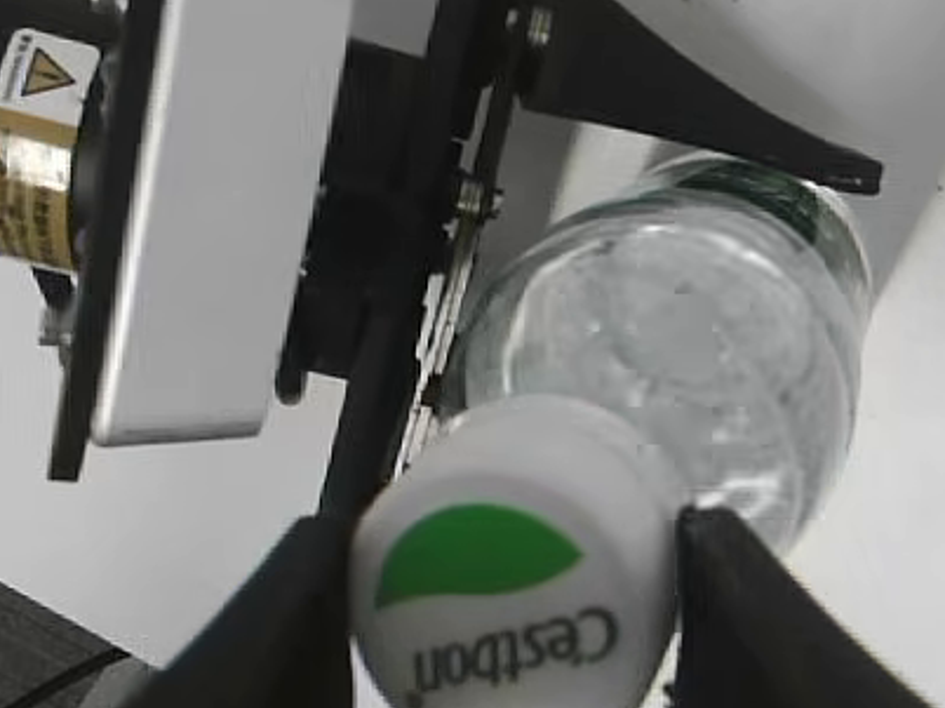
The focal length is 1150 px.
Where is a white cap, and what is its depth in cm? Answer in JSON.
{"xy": [513, 605], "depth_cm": 10.6}
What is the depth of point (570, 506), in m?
0.11
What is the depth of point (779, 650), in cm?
8.9
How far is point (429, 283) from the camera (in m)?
0.22
